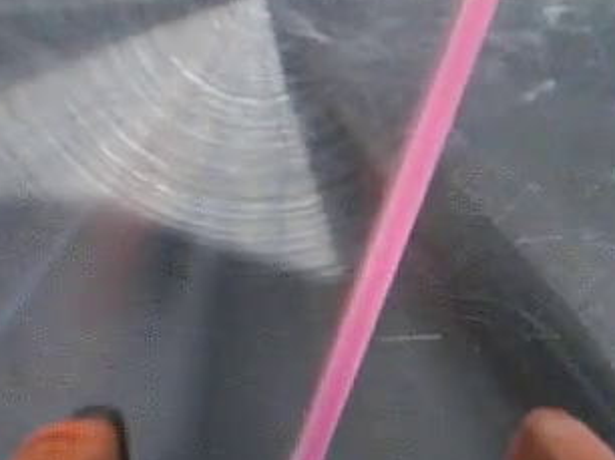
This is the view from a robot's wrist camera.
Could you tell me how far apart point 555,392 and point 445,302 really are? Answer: 1.0 in
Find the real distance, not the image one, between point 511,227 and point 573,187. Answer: 0.5 in
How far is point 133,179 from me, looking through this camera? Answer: 6.4 in
